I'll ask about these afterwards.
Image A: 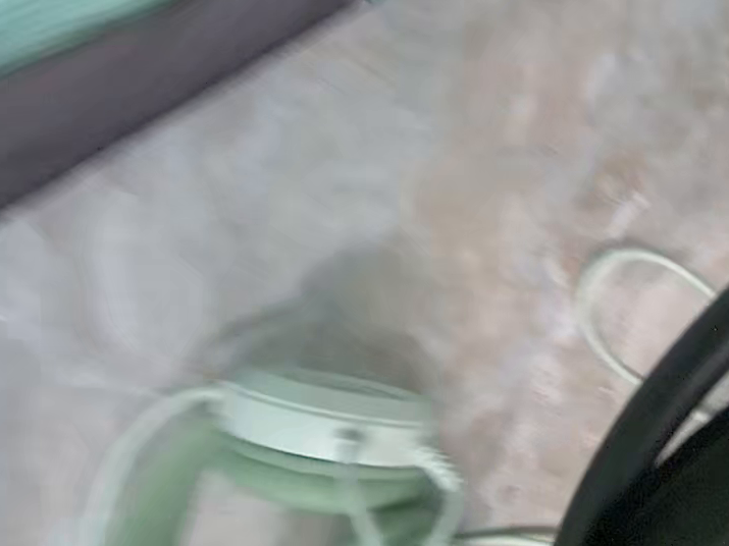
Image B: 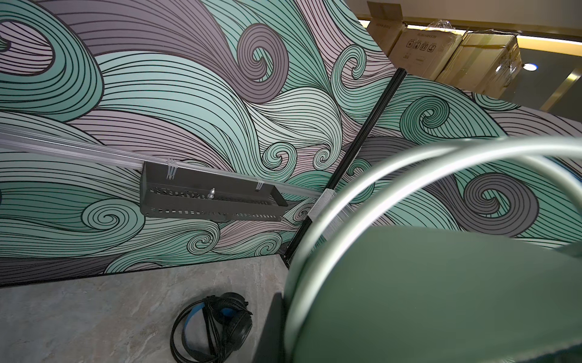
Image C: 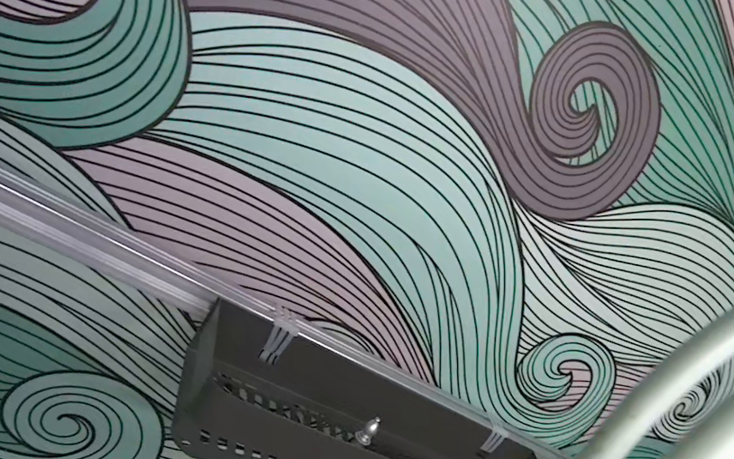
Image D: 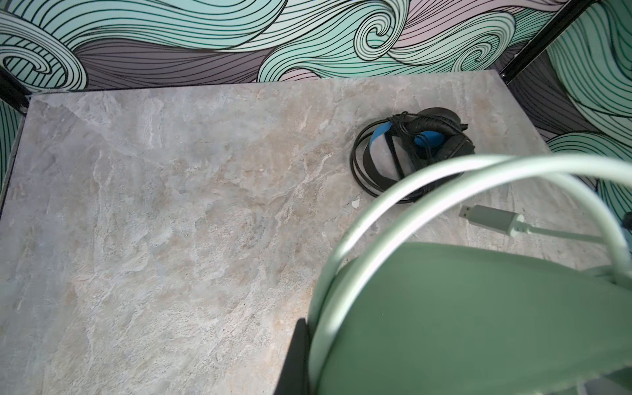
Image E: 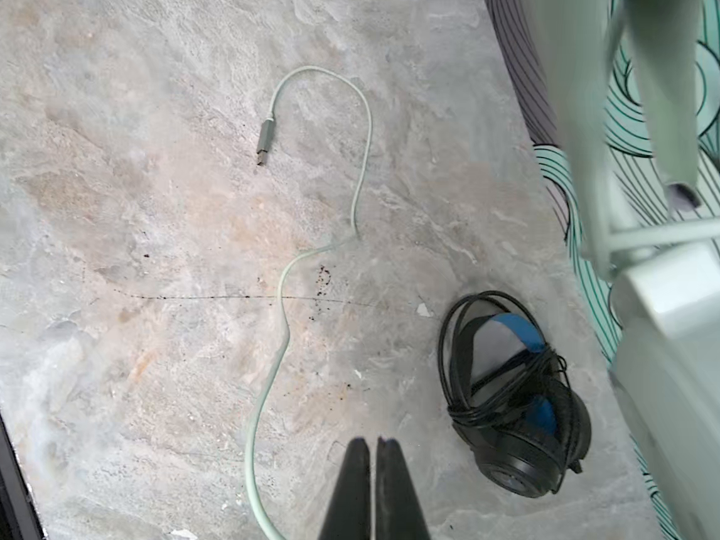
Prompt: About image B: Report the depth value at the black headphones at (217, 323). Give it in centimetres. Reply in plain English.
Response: Around 65.1 centimeters.

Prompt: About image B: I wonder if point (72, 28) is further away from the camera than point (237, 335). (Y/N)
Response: N

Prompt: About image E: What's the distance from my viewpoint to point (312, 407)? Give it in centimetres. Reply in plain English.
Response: Depth: 45.8 centimeters.

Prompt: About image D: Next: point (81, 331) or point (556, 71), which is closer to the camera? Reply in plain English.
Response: point (81, 331)

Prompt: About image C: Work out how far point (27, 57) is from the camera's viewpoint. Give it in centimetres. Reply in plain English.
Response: About 50.2 centimeters from the camera.

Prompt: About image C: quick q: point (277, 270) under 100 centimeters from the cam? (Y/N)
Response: Y

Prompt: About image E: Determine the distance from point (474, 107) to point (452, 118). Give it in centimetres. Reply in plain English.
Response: 5.4 centimeters

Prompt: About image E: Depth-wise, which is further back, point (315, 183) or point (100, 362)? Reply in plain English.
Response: Farther: point (315, 183)

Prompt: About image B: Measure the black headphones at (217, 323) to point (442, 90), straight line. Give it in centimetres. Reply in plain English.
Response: Close to 104.1 centimeters.

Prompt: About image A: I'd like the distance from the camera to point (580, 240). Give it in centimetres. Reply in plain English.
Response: It's 35.6 centimeters away.

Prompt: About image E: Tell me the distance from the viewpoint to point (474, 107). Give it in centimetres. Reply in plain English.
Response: Approximately 61.8 centimeters.

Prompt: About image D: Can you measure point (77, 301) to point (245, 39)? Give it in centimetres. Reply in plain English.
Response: ~49.7 centimeters

